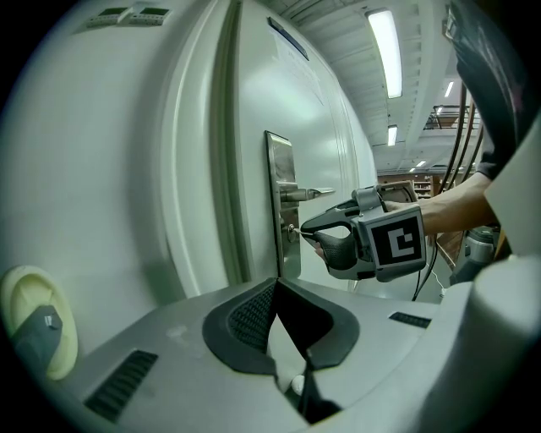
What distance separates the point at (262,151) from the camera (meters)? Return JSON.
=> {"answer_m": 0.203}
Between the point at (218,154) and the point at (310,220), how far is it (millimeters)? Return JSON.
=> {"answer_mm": 186}
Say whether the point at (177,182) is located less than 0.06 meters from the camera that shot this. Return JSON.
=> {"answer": false}
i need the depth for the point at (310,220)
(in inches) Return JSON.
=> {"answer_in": 8.7}
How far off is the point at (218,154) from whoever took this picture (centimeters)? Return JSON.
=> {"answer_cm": 17.3}
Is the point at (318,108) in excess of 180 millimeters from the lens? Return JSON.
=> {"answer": true}
